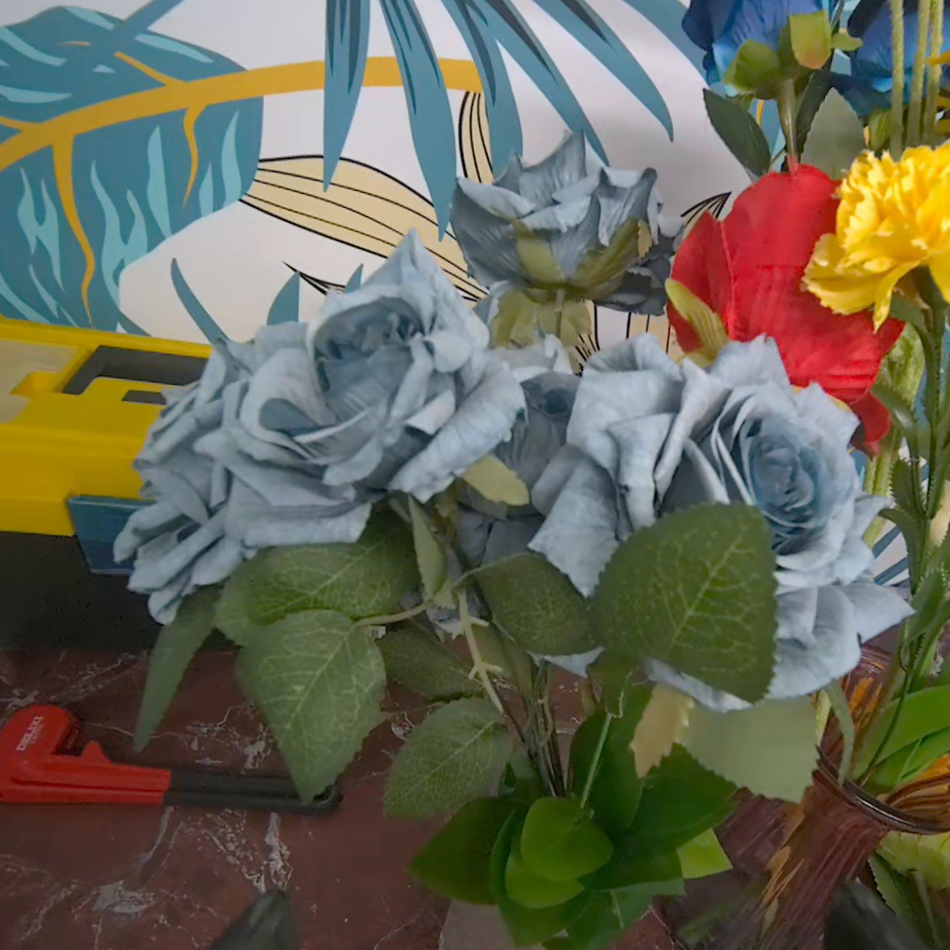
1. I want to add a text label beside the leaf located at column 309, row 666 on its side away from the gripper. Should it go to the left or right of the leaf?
Left
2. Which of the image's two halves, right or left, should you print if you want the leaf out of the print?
Right
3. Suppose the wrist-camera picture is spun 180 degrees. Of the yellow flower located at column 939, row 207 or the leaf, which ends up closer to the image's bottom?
The yellow flower
